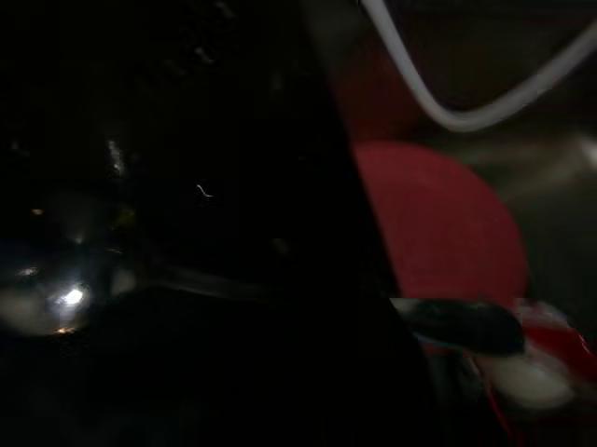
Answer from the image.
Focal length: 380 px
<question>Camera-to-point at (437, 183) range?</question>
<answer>38.8 centimetres</answer>
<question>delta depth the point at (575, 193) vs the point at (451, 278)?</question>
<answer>11.8 centimetres</answer>
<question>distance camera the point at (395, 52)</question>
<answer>23.1 centimetres</answer>
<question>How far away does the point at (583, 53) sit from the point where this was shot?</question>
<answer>31.3 centimetres</answer>
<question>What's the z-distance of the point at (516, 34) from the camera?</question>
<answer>28.5 centimetres</answer>
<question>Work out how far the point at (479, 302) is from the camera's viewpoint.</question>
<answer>11.9 centimetres</answer>
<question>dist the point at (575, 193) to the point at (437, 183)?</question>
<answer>21.3 centimetres</answer>
